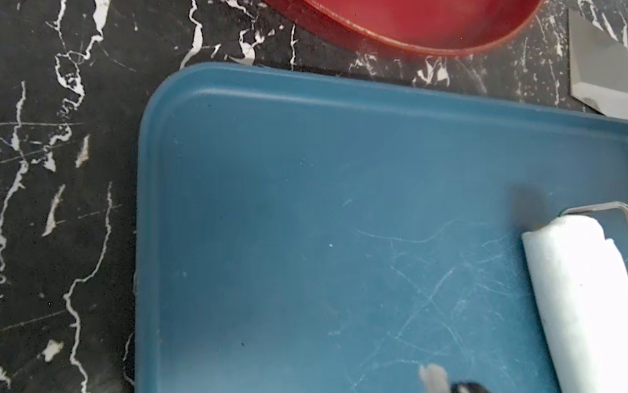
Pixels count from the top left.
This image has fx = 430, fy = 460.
1. When you look at this picture and think about how far things are from the camera, which would you say is nearer, the dough located at [585, 313] or the spot at pixel [45, 16]?
The spot at pixel [45, 16], by the look of it.
2. What is the depth value of the spot at pixel [236, 383]? A rough figure will do.
The camera is 170mm from the spot at pixel [236, 383].
3. what depth is the spot at pixel [188, 84] at
A rough figure will do.
171mm or so.
4. Camera distance of the spot at pixel [555, 1]? A rough figure will do.
I'd say 341mm.
